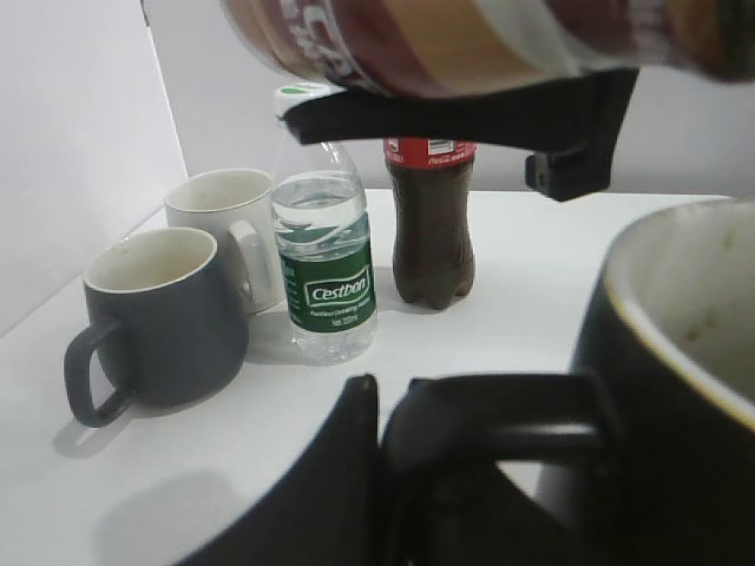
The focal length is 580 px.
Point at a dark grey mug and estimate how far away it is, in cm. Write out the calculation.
Pixel: (155, 320)
Endpoints: (69, 343), (241, 299)
Size in pixels = sqrt((241 - 69)**2 + (343 - 299)**2) = 178 px
True size ~ 10.0 cm
Distance = focal length * true size / size in pixels = 580 * 10.0 / 178 = 32.6 cm
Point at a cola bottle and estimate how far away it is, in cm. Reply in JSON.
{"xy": [431, 225], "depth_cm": 40.2}
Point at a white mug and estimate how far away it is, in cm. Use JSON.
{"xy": [230, 230], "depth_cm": 40.4}
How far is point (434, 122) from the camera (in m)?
0.153
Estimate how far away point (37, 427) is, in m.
0.355
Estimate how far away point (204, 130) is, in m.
0.670
